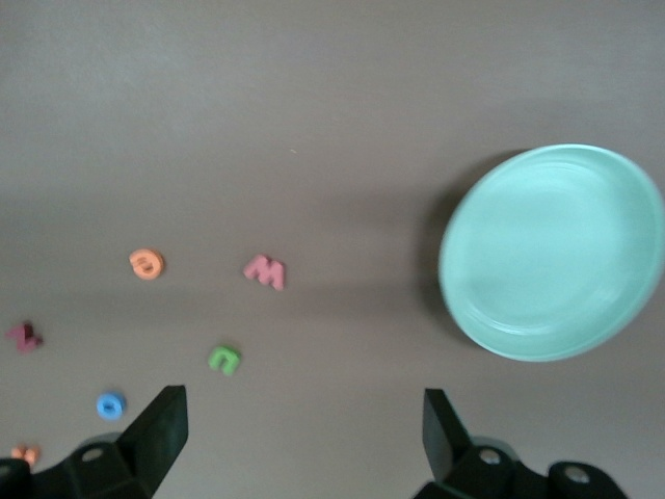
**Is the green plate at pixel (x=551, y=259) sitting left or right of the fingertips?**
right

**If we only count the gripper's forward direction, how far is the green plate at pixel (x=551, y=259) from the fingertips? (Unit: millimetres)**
212 millimetres

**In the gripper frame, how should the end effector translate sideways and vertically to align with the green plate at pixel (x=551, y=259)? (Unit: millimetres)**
right 215 millimetres; up 27 millimetres

